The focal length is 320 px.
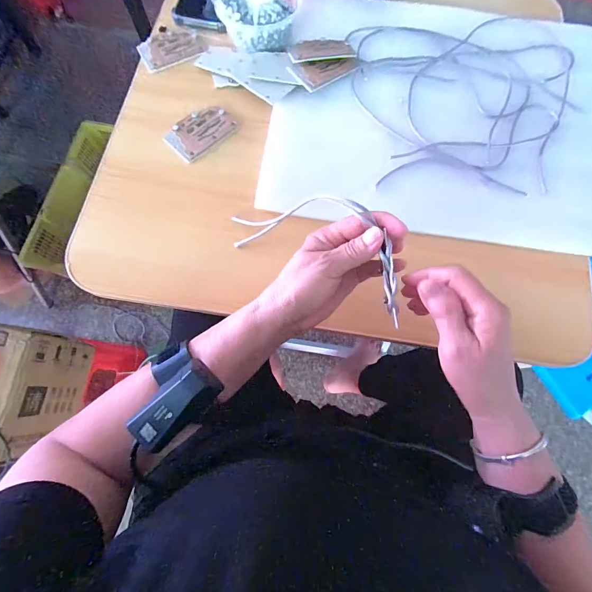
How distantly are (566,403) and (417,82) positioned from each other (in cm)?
64.6

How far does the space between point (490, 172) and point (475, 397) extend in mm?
290

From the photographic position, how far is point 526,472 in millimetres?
257

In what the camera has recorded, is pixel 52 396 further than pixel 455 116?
Yes

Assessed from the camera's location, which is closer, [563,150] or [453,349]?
[453,349]

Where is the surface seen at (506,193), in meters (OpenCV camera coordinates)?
(0.256, -0.125, 0.392)

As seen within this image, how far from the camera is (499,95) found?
43.0 centimetres

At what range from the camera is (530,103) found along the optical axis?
43.1cm

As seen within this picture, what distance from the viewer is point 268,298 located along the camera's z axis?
0.920ft

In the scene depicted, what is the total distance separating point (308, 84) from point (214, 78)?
0.419 feet

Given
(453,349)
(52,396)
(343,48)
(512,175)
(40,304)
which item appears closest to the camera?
(453,349)

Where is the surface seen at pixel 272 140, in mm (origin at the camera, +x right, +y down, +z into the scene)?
(-29, -190, 399)

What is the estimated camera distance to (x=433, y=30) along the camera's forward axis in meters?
0.456

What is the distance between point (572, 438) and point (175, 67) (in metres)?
1.427

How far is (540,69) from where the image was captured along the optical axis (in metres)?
0.445

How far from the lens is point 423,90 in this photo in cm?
43.1

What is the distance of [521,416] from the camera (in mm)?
251

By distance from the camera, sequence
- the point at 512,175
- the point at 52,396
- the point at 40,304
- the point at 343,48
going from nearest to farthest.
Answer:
the point at 512,175 < the point at 343,48 < the point at 52,396 < the point at 40,304

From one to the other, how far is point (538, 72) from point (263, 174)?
408 mm

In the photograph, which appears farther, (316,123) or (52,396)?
(52,396)

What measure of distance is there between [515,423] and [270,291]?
218 millimetres

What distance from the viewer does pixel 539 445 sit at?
25.0cm

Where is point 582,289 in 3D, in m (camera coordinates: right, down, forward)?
(0.315, -0.007, 0.353)
